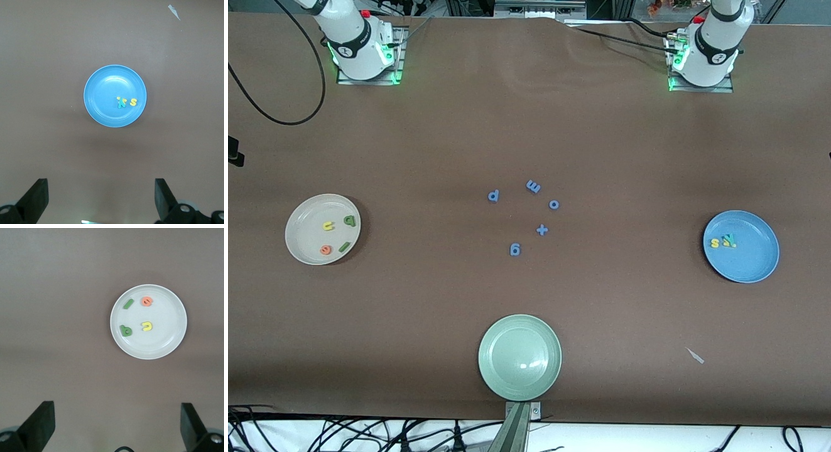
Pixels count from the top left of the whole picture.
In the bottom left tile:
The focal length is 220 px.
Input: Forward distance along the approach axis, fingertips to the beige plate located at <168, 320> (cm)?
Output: 41.2 cm
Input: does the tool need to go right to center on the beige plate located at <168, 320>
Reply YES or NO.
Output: YES
